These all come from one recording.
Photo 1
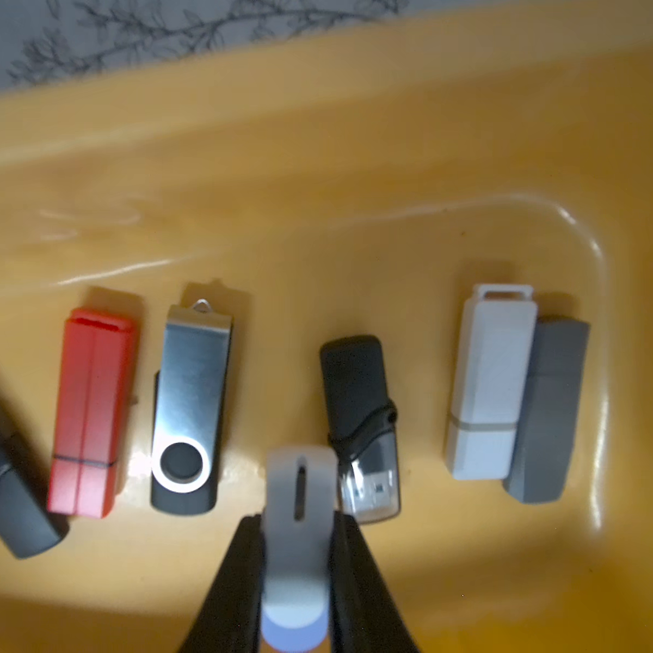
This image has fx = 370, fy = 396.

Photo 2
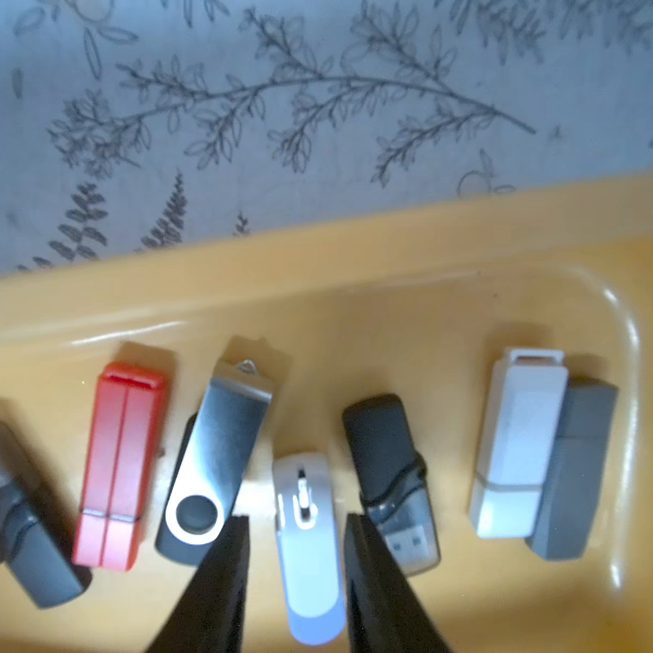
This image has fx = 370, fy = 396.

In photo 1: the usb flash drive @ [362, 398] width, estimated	1.9 centimeters.
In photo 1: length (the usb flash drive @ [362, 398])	5.4 centimeters.
